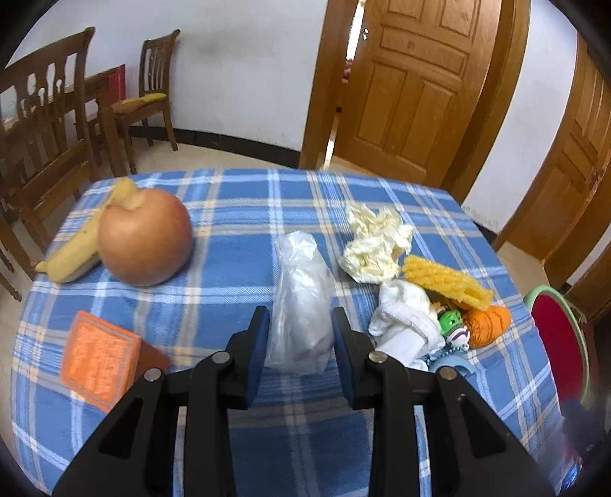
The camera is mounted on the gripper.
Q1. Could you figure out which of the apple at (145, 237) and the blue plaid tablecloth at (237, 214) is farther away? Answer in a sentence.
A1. It would be the blue plaid tablecloth.

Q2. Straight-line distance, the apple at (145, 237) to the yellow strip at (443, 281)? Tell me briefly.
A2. approx 0.186 metres

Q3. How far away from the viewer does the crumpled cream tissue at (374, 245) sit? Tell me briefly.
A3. Close to 0.160 metres.

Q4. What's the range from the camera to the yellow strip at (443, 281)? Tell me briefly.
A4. 0.129 metres.

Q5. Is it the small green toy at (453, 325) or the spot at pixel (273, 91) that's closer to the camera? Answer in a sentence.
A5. The closer one is the small green toy at (453, 325).

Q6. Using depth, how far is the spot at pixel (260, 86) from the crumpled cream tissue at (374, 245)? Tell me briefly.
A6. About 1.334 metres, straight-line.

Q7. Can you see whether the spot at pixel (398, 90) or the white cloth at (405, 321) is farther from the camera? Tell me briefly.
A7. the spot at pixel (398, 90)

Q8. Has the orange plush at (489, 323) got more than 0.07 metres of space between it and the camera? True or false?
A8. True

